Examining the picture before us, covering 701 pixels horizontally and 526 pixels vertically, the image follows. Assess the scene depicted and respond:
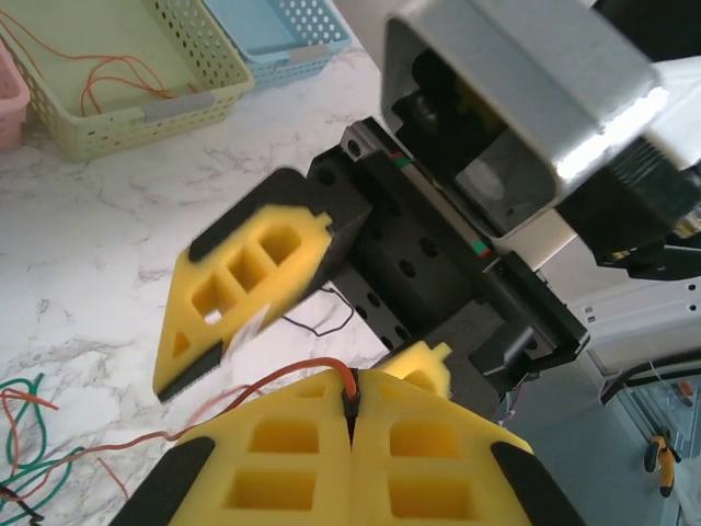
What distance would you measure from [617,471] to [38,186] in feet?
3.029

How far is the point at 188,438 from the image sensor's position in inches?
2.57

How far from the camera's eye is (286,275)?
11.4cm

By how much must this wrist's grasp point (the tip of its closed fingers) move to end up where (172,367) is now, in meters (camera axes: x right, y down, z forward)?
(-0.046, -0.003, 0.014)

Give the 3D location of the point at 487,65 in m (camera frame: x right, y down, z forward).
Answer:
(0.023, -0.032, 0.070)

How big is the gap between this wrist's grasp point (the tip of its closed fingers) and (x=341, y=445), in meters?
0.031

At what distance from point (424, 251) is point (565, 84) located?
7.0 cm

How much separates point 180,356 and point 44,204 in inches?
15.16

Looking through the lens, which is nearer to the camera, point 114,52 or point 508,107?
point 508,107

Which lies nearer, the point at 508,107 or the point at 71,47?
the point at 508,107

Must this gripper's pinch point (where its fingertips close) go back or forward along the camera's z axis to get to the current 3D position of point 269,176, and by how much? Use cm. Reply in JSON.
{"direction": "forward", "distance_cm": 2.5}

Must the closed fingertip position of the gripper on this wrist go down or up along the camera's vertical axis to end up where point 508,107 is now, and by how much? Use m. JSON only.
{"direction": "up", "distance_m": 0.055}

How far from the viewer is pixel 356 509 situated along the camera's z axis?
0.053 metres

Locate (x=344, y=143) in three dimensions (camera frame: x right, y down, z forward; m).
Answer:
(-0.001, -0.039, 0.140)

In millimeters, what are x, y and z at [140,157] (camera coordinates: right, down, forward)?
(-229, -115, 468)

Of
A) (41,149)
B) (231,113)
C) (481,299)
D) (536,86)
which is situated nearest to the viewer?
(536,86)

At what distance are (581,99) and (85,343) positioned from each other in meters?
0.420

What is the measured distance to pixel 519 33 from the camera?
66 mm

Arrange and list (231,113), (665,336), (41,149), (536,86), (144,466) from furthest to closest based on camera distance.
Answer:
(665,336) → (231,113) → (41,149) → (144,466) → (536,86)

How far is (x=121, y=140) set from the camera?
0.435 metres

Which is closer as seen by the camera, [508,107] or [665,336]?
[508,107]

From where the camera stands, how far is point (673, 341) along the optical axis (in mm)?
702

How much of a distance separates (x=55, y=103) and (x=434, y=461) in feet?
1.389

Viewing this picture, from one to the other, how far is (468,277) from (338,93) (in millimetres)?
640

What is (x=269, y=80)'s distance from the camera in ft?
1.925

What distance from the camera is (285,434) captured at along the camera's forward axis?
0.244 feet

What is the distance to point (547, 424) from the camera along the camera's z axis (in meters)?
0.666
